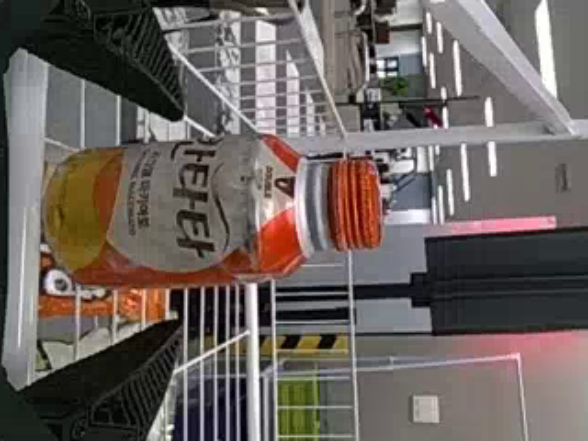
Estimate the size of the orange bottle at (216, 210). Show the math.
Real size: about 13.1 cm
Edge pixels: (45, 221), (379, 200)
Size in pixels = sqrt((379 - 45)^2 + (221 - 200)^2) = 335 px
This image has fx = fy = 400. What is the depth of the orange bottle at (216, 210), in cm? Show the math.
Distance = focal length * real size / size in pixels = 400 * 13.1 / 335 = 15.6 cm
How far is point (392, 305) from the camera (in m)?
2.037
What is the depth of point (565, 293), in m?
1.291
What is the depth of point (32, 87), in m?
0.152
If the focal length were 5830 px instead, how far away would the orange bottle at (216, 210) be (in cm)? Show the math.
Distance = focal length * real size / size in pixels = 5830 * 13.1 / 335 = 228.0 cm
